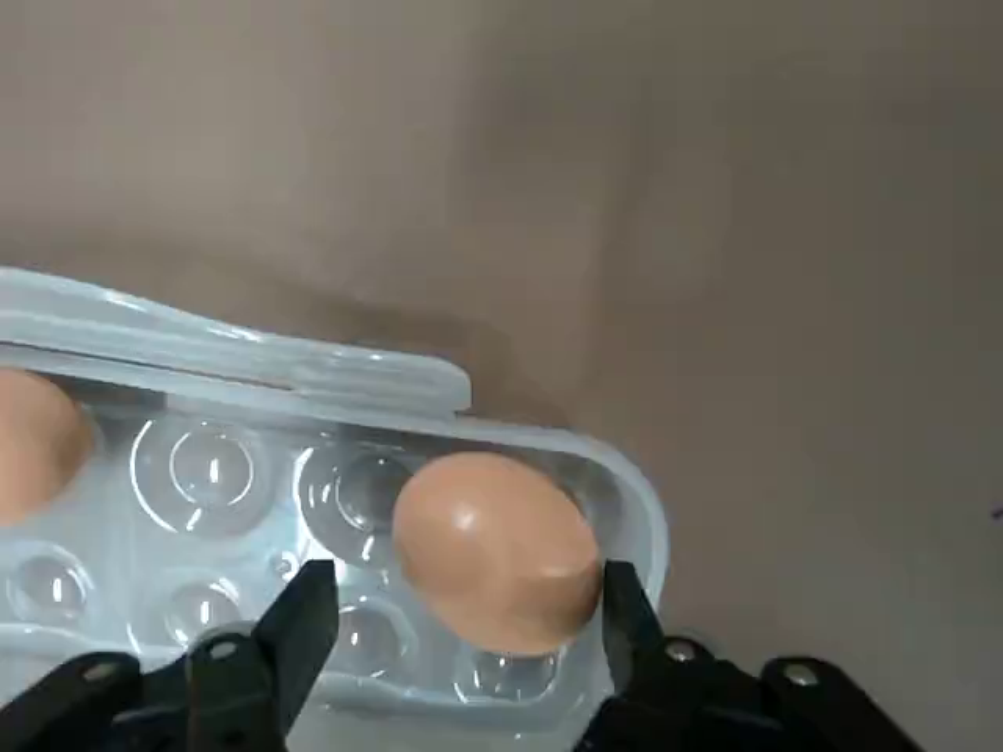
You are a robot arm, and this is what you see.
Prompt: Determine whether the egg seen at (496, 549) is wider than 10 centimeters.
Response: no

Prompt: Compute the depth of the egg seen at (496, 549) in camera coordinates. Give it in cm. Number only.
Response: 13

